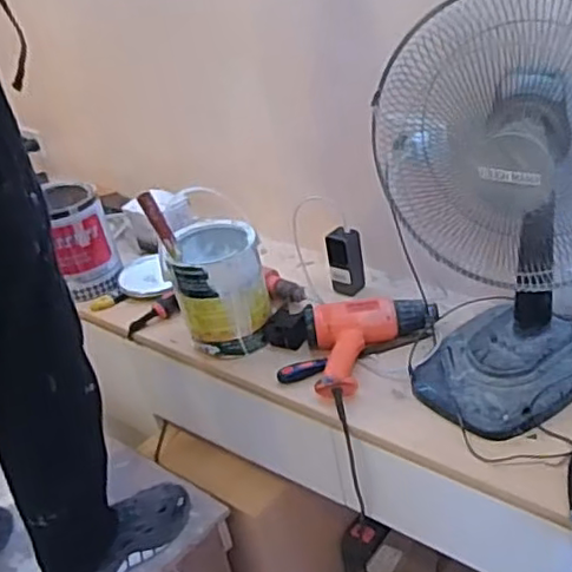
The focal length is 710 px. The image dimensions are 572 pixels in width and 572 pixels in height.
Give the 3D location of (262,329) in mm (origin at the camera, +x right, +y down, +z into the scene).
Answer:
(-36, 85, 1326)

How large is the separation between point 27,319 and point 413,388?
0.58 meters

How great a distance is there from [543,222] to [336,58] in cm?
52.7

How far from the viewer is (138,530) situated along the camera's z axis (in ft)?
4.20

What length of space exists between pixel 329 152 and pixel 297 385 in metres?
0.51

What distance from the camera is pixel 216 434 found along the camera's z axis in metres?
1.51

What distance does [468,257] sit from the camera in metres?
1.08

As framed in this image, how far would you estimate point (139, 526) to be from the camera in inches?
50.55

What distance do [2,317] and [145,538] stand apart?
0.55 meters

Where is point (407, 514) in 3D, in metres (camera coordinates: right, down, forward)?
(0.211, 0.398, 1.172)

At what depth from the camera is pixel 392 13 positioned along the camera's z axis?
1227 mm

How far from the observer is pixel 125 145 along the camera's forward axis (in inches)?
76.07

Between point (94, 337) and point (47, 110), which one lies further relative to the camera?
point (47, 110)

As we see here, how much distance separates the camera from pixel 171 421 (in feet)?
5.13

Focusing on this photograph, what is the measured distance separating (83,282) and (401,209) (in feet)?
2.59

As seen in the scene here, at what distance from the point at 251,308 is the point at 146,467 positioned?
483 millimetres

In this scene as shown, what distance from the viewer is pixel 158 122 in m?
1.81

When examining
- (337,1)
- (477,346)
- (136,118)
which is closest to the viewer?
(477,346)

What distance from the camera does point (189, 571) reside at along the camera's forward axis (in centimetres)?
129.6

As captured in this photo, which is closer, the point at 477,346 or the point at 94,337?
the point at 477,346

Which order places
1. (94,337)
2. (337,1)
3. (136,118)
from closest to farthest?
(337,1), (94,337), (136,118)

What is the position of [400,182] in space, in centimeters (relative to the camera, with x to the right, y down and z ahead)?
(17.0, -14.7, 102.6)
